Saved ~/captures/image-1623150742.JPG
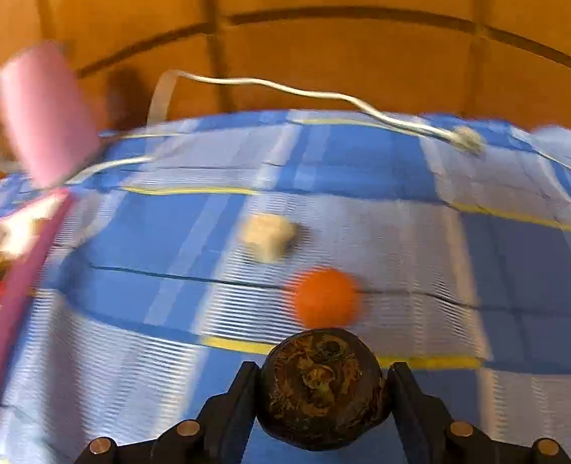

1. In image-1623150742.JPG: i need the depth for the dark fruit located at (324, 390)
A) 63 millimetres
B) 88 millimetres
B
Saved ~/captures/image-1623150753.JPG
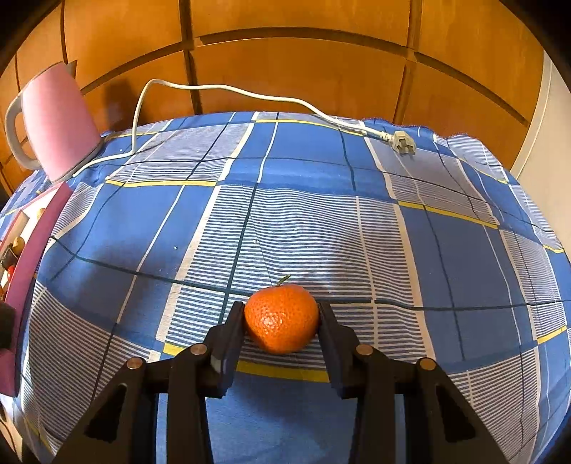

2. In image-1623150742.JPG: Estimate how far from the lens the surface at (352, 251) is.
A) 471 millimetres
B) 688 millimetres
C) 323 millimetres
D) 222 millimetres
D
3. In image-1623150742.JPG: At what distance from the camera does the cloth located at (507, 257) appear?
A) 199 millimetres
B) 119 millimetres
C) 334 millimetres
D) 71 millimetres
A
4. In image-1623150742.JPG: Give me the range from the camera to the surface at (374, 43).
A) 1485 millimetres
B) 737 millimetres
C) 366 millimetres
C
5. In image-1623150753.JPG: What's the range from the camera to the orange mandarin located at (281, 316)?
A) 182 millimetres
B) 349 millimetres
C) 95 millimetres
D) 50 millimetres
C
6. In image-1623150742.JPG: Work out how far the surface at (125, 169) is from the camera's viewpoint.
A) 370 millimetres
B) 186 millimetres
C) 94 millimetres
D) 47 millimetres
A
